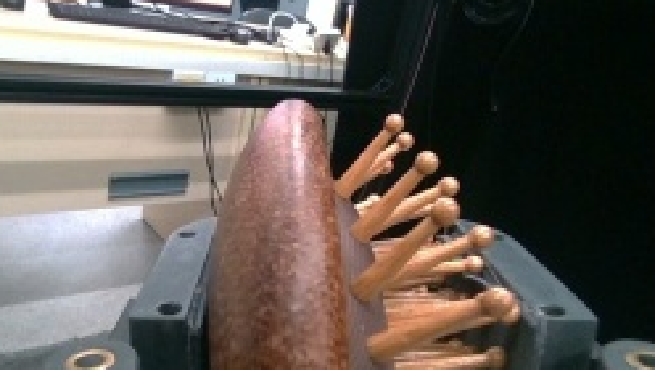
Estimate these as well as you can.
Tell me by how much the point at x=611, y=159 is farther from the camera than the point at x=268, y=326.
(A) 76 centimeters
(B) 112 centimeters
B
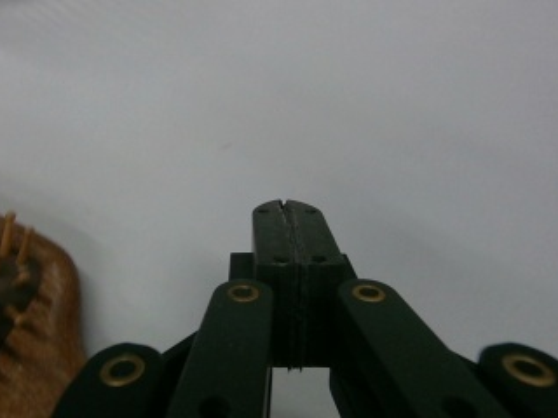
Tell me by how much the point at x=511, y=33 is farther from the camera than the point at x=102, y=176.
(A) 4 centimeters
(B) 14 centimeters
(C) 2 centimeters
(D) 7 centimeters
D
